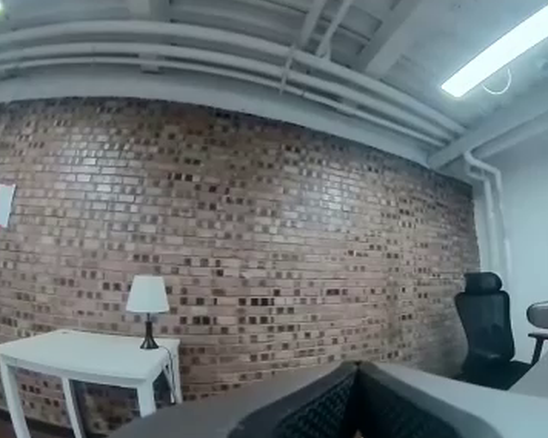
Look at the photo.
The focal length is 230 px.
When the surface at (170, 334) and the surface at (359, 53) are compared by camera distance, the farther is the surface at (359, 53).
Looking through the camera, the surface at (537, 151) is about 1.4 meters away.
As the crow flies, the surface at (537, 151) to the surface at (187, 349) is 3.6 meters.
